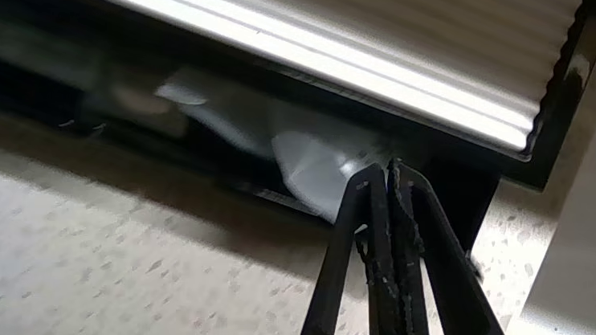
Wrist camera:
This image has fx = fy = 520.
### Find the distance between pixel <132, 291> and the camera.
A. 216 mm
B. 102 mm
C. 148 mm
A

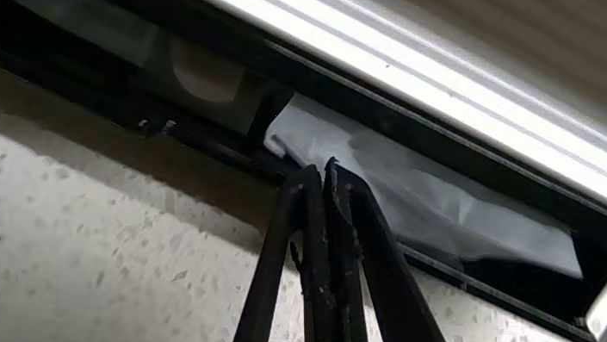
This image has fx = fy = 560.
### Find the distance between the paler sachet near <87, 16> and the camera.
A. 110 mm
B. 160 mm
B

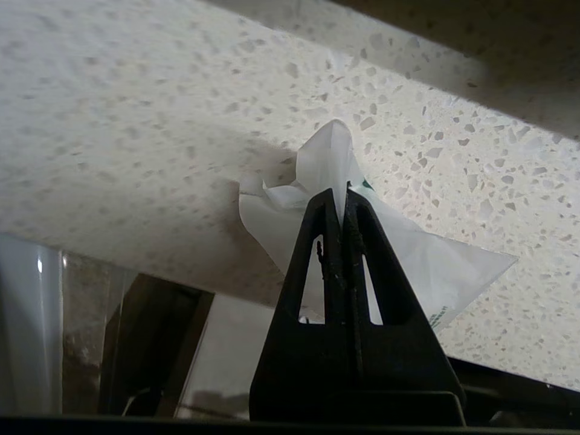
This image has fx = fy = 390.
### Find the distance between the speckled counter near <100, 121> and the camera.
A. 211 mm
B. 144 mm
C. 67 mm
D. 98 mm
B

